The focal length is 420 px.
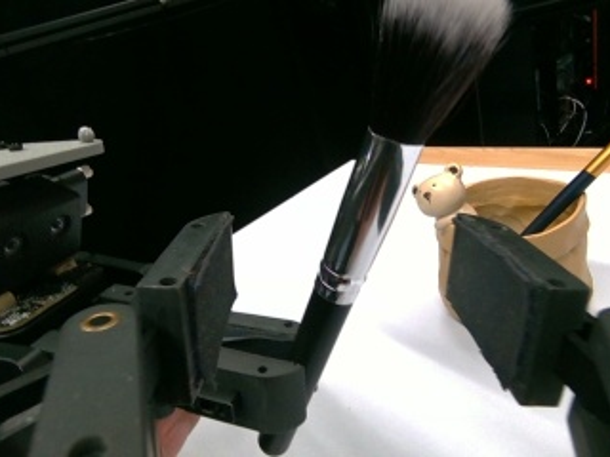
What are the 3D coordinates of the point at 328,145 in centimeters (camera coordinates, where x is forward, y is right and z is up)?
(155.8, 9.0, 31.1)

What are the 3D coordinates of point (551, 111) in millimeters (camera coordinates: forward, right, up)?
(1656, 994, 472)

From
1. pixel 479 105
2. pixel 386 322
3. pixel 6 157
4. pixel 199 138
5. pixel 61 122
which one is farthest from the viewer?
pixel 479 105

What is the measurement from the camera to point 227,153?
1320 mm

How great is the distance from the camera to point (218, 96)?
1264 mm

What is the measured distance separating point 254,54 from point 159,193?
533mm

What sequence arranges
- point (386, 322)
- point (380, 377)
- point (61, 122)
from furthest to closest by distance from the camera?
point (61, 122) > point (386, 322) > point (380, 377)

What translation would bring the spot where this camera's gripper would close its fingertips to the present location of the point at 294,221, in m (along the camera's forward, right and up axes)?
(0.386, -0.022, 0.015)

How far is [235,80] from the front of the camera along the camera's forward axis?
4.231 feet

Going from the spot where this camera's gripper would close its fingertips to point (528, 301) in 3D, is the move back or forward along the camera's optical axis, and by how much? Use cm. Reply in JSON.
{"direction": "back", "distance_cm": 4.5}

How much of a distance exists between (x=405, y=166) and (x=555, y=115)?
1947 millimetres

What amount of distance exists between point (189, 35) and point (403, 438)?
122.9 cm

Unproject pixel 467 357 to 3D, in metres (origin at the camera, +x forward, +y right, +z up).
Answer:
(0.243, 0.096, -0.076)

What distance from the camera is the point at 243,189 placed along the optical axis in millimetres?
1376

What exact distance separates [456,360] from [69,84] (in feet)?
3.612

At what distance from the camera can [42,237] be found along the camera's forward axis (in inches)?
5.80

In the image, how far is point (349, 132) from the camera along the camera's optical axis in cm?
161.0

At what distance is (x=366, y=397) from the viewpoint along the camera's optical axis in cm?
24.3

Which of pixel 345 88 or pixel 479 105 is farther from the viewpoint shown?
pixel 345 88

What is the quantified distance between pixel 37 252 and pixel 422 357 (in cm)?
21.2

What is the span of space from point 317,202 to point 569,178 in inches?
10.72

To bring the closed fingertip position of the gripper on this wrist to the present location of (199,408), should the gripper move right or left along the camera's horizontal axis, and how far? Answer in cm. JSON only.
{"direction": "left", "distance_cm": 4.2}

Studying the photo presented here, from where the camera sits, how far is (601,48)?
62.43 inches

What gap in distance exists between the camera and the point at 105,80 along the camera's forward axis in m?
1.061

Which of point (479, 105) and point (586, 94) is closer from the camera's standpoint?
point (479, 105)

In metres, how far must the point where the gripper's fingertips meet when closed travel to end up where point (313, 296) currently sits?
0.014

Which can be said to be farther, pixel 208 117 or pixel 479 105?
pixel 479 105
